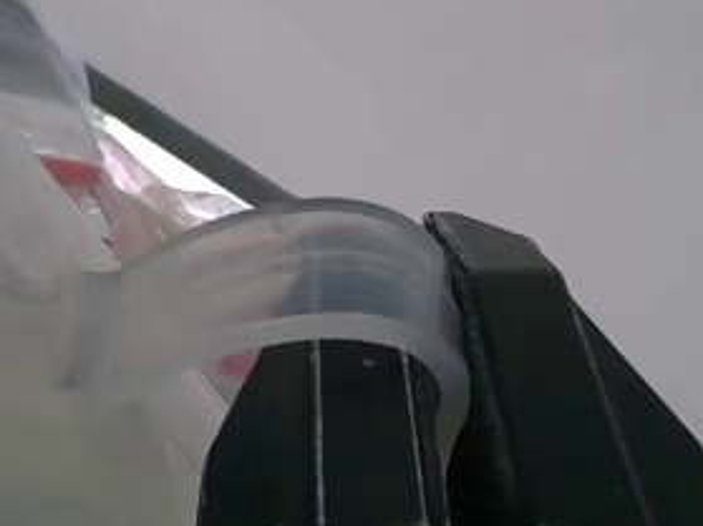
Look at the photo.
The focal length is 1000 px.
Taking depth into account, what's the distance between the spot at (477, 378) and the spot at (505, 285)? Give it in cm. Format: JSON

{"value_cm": 1.0}

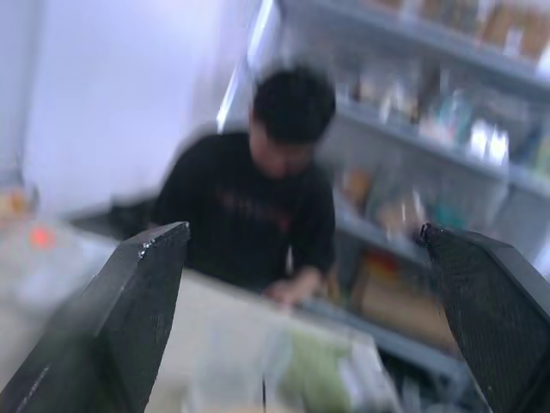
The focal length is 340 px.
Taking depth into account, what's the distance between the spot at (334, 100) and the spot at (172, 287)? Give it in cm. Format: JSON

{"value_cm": 70.2}

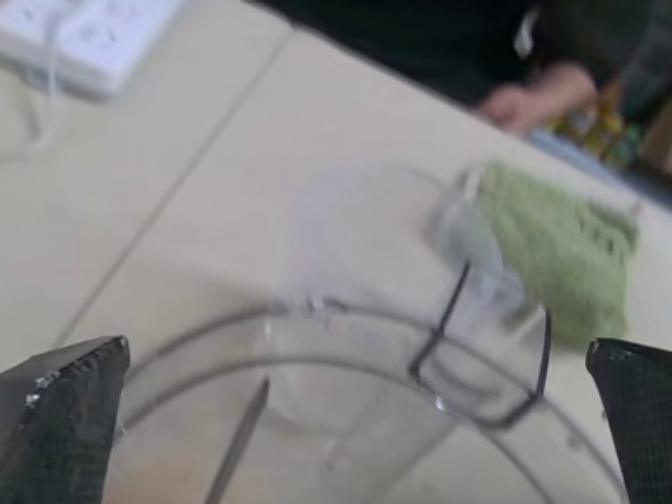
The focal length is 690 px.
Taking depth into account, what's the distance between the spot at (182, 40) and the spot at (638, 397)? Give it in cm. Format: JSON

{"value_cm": 51.4}

